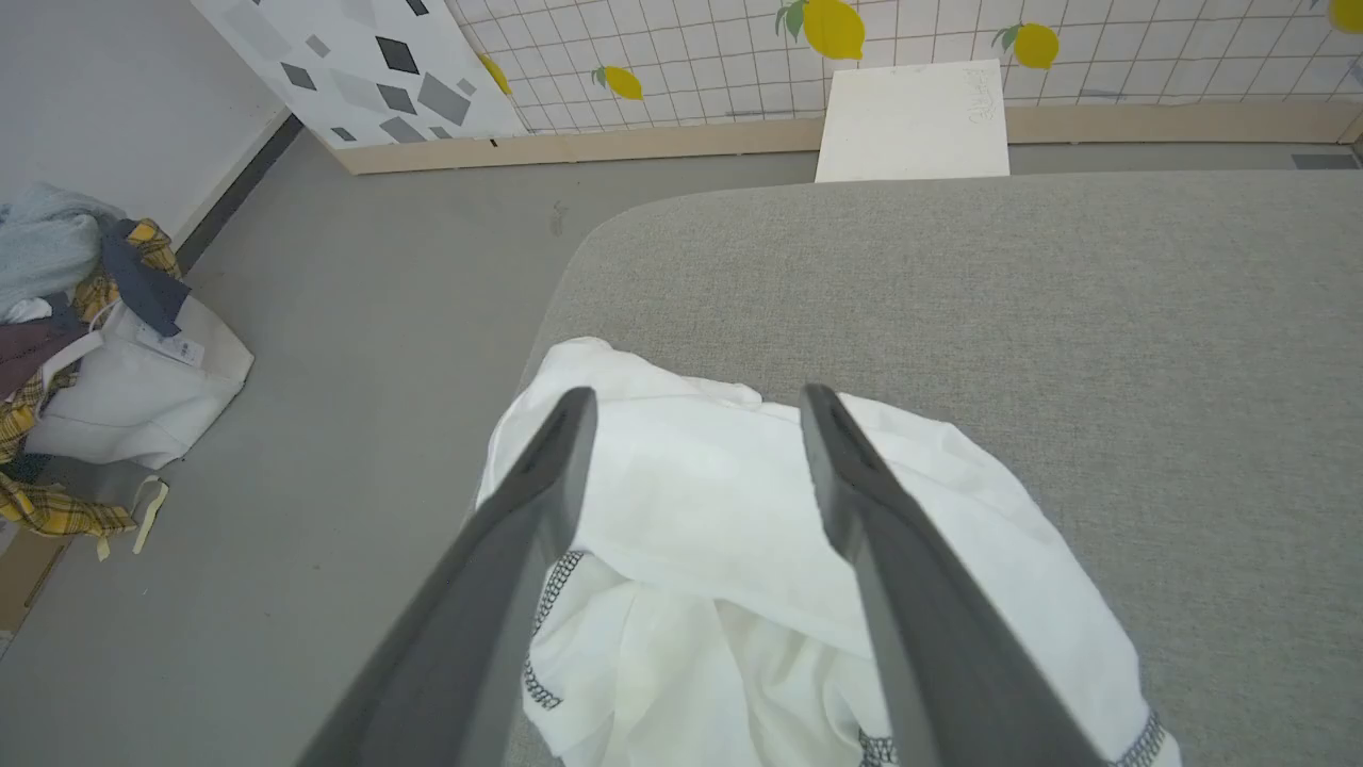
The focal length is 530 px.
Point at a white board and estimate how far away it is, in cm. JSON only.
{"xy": [916, 126], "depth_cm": 67.5}
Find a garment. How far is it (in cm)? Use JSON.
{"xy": [703, 667], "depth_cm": 18.4}
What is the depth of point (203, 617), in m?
0.787
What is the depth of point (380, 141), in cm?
113.0
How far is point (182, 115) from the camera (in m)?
1.210
